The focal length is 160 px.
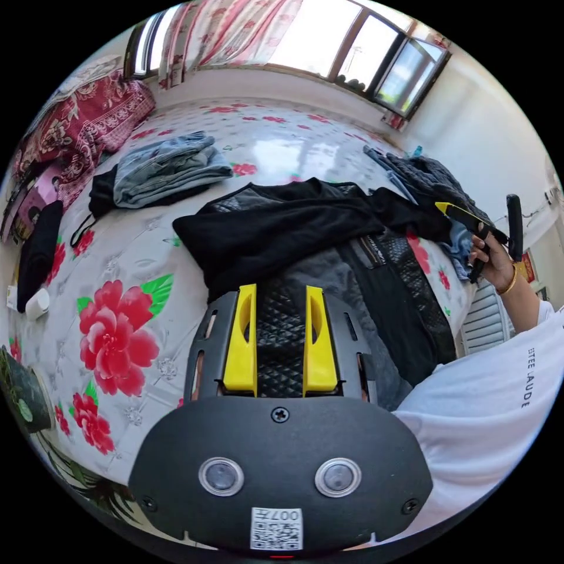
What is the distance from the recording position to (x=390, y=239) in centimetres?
40.3

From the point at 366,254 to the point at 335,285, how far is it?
142 millimetres

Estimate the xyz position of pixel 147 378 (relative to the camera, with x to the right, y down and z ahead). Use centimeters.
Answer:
(-21.3, 14.4, 18.0)

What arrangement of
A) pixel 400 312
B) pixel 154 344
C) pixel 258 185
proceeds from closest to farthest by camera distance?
pixel 154 344, pixel 400 312, pixel 258 185

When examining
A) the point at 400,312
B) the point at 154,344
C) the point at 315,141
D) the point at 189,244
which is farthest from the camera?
the point at 315,141

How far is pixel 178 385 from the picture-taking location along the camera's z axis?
192mm

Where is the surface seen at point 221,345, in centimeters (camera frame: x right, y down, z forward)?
(-3.1, 2.9, 7.5)

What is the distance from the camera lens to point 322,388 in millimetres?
61

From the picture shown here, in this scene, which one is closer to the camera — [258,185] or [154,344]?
[154,344]

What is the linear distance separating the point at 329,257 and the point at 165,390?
37.6cm

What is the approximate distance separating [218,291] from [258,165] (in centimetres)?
43.7

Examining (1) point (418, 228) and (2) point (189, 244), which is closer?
(2) point (189, 244)

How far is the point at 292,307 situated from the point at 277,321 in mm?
33

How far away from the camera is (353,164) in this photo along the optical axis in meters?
0.602

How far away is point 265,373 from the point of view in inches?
8.43

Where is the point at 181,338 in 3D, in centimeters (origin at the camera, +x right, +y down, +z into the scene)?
(-15.9, 7.9, 21.9)

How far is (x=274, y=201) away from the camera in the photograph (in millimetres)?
347

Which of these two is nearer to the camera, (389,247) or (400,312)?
(400,312)

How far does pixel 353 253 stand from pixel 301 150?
542mm

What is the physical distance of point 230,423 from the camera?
0.042m

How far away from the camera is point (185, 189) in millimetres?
314

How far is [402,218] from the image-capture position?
0.418 metres

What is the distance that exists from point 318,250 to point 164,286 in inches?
11.50
